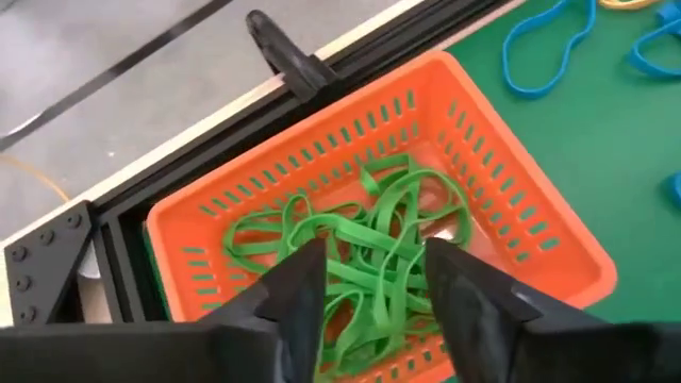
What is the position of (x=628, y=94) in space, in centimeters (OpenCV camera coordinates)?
(15.3, -5.4, 18.3)

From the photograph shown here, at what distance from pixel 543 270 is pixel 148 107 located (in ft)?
5.323

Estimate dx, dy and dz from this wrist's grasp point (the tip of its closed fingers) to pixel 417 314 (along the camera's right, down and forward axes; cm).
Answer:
(2.4, 3.6, 4.9)

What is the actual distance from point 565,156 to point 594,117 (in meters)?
0.028

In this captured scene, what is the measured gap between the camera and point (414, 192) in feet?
0.577

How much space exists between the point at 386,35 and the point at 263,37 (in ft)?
0.242

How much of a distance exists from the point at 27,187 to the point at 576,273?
1937mm

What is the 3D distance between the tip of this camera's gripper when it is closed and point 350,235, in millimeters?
48

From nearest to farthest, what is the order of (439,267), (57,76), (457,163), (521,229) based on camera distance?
(439,267)
(521,229)
(457,163)
(57,76)

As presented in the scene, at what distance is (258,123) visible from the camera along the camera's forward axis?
20.8 cm

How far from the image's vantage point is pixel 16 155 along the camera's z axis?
151.6 centimetres

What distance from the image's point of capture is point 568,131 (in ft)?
0.603

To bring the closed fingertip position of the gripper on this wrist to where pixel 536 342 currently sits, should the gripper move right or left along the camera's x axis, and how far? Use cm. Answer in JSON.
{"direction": "right", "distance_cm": 2.0}

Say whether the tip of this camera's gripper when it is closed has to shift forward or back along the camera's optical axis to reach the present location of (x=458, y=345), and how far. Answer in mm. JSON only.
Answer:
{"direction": "back", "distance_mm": 28}

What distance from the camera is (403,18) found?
208mm

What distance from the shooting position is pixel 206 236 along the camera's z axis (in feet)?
0.564

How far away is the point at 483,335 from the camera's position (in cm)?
6.9

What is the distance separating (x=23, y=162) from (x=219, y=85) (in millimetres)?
955

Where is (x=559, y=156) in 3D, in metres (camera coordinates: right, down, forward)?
(0.114, -0.020, 0.181)

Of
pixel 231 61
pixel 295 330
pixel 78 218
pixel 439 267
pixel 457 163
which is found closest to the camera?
pixel 295 330

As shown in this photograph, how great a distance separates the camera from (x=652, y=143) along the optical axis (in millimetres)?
173

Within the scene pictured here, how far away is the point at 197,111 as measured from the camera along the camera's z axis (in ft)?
4.511

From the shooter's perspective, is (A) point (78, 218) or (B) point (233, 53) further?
(B) point (233, 53)

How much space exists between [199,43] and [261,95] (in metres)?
1.505

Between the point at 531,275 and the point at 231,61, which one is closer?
the point at 531,275

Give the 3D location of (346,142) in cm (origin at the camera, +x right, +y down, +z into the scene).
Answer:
(0.1, -2.6, 16.9)

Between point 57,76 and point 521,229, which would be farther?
point 57,76
